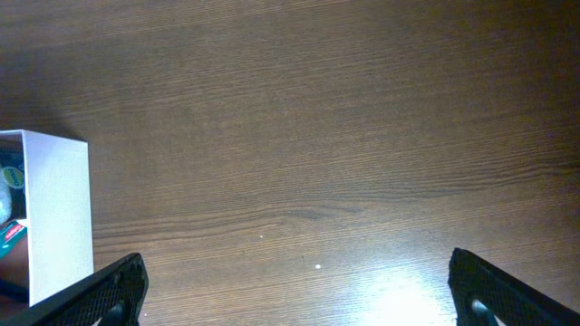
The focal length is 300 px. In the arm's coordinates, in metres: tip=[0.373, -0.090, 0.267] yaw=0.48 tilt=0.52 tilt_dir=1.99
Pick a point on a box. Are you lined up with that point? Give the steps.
Box: at (57, 222)
Spot straight below the gripper: (281, 209)
Gap right in the image ≈ -0.234 m
Gap up in the image ≈ -0.010 m
Image right, in the arm's axes = (cos(yaw), sin(yaw)) = (cos(0.48), sin(0.48)) = (0.887, 0.462)
Image up, in the arm's axes = (-sin(yaw), cos(yaw)) = (-0.462, 0.887)
Move = gap right · image right + gap up · image up = -0.234 · (0.887, 0.462) + (-0.010) · (-0.462, 0.887) = (-0.203, -0.117) m
Goal = tip + move = (0.373, -0.090) + (-0.203, -0.117) = (0.170, -0.207) m
Distance to move = √((-0.203)² + (-0.117)²) = 0.234 m
Lined up (within 0.02 m)? 0.234 ≥ 0.02, so no
